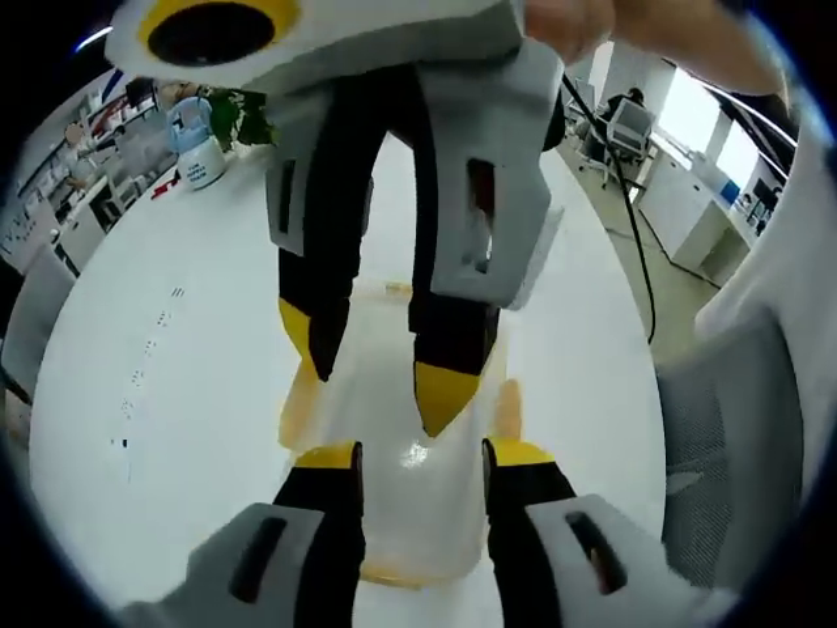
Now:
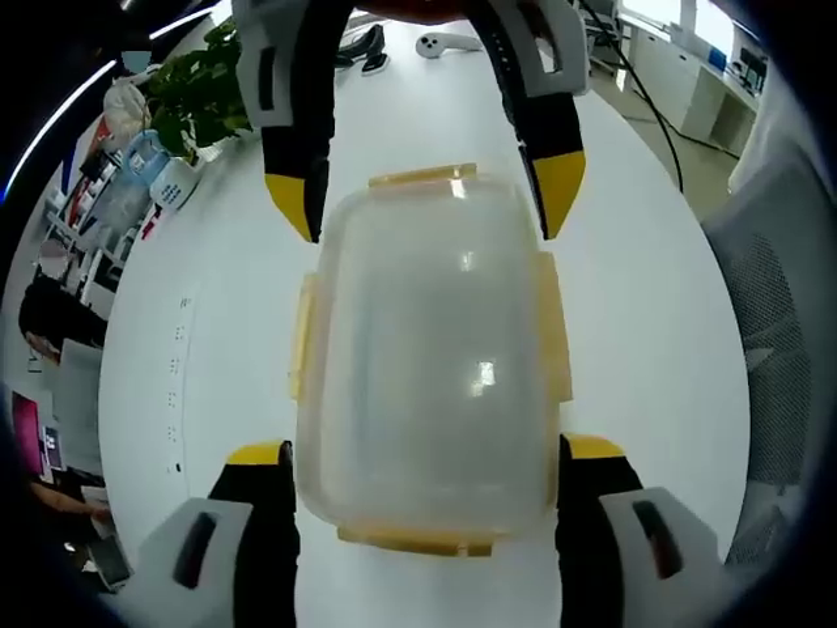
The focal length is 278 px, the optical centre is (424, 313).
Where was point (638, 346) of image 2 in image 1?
[566, 461]
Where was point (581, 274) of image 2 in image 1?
[533, 395]
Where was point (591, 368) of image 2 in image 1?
hidden
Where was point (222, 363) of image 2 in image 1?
[200, 367]
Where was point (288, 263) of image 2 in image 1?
hidden
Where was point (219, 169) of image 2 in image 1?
[247, 170]
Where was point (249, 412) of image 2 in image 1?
[215, 423]
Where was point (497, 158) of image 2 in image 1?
hidden
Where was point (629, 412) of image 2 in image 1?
hidden
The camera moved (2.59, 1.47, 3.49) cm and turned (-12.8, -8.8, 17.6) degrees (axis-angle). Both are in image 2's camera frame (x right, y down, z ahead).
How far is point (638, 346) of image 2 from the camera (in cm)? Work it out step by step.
Match in image 1: (566, 461)
Lens distortion: too large to triangulate
Estimated depth ≈ 14.7 cm
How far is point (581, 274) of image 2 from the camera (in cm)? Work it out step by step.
Match in image 1: (533, 395)
Lens distortion: too large to triangulate
Estimated depth ≈ 17.4 cm
